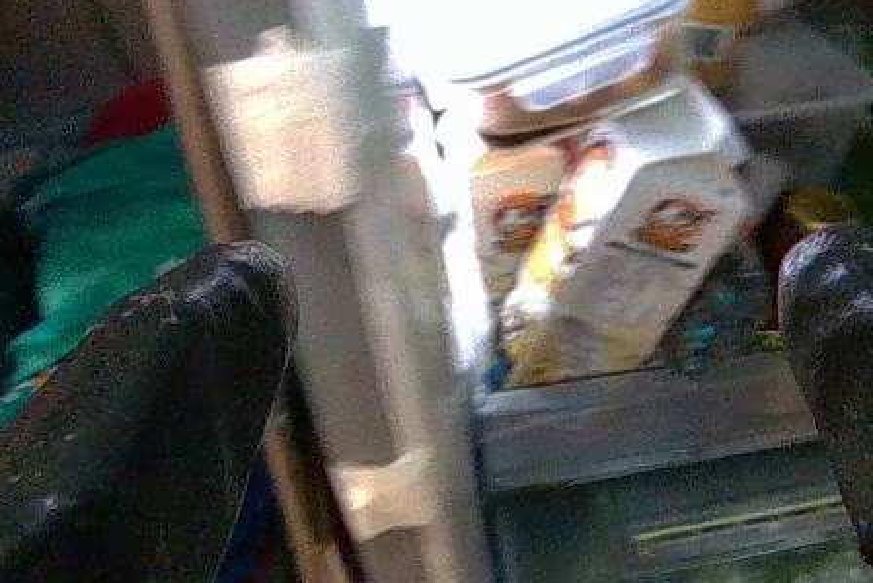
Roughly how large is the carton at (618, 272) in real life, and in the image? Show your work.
True size ≈ 17.6 cm
Edge pixels: (571, 376), (703, 87)
Apparent size = sqrt((703 - 571)^2 + (376 - 87)^2) = 318 px
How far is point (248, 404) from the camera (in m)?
0.088
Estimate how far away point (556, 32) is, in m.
0.378
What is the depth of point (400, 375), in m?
0.247
